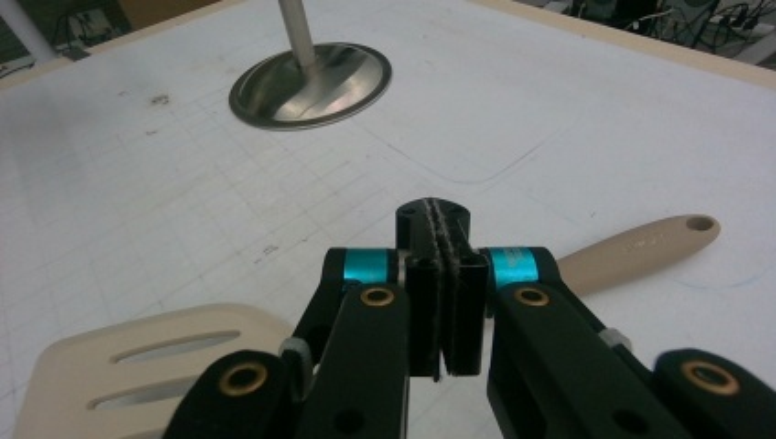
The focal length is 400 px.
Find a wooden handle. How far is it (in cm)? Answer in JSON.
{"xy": [656, 244], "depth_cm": 18.7}
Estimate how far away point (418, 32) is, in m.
0.410
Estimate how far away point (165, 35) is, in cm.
48.2
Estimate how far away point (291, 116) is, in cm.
32.1
